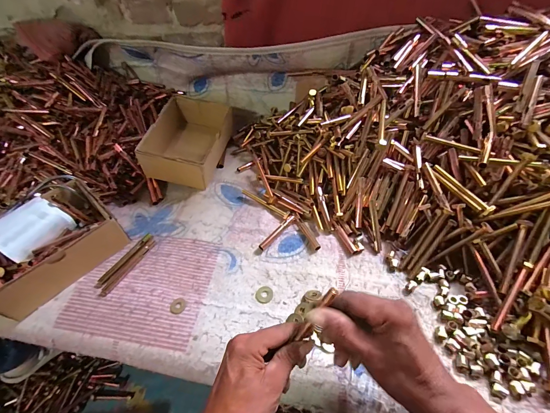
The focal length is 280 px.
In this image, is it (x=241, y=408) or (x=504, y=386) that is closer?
(x=241, y=408)

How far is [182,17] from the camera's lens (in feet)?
2.13

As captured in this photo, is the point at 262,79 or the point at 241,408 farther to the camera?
the point at 262,79

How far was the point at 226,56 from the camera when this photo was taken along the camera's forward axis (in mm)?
639

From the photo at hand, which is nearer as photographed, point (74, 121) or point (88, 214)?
point (88, 214)

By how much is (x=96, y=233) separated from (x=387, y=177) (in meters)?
0.47

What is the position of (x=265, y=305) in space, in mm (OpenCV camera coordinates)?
(-14, 144, 403)

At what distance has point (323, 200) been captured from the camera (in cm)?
50.3

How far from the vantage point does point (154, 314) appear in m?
0.40

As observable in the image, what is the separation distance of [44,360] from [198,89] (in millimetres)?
832

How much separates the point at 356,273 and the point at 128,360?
0.35 meters

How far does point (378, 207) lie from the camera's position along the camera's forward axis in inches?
18.28

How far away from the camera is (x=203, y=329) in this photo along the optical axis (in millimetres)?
378

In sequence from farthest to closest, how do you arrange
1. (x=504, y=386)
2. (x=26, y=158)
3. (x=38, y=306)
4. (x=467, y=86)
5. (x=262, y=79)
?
(x=262, y=79), (x=26, y=158), (x=467, y=86), (x=38, y=306), (x=504, y=386)

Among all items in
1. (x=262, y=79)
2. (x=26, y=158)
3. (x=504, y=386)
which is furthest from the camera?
(x=262, y=79)

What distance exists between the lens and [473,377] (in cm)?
32.6

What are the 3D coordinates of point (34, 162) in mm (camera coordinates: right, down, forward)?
(-481, -88, 552)

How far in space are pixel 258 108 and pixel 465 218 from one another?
54.2 centimetres

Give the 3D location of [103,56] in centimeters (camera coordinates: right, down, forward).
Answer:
(-43.3, -37.9, 69.9)

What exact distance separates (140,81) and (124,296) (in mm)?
555

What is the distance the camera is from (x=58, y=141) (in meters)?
0.57

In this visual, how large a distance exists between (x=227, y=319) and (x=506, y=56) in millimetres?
608

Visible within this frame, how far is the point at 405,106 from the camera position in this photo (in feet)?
1.58
